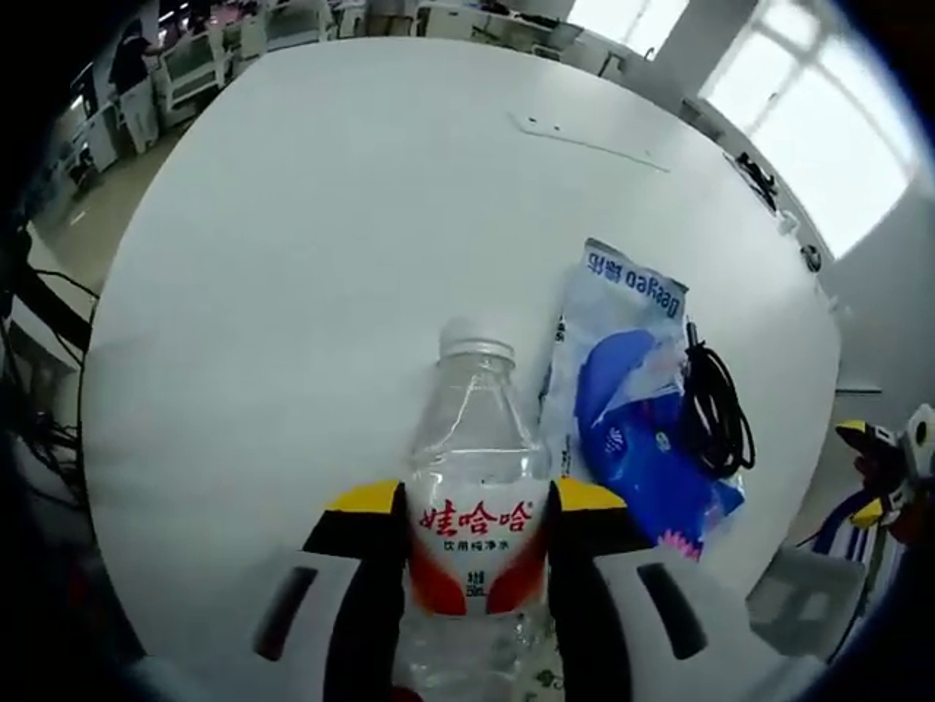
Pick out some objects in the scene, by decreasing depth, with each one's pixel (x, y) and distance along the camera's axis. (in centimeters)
- coiled black cable: [716, 430], 16.0 cm
- blue plastic packet: [611, 402], 14.7 cm

